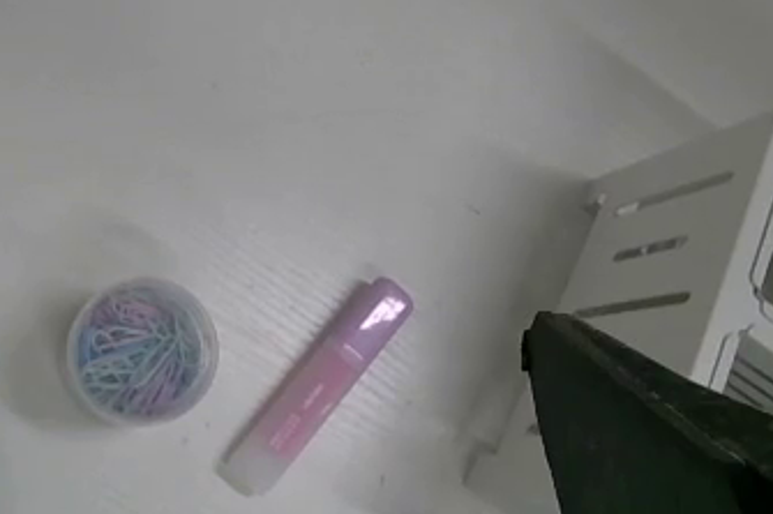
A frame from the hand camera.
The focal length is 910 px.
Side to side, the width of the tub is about 59 mm.
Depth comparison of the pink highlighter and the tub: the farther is the pink highlighter.
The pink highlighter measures 27 mm across.
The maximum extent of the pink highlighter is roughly 120 mm.
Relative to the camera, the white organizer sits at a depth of 362 mm.
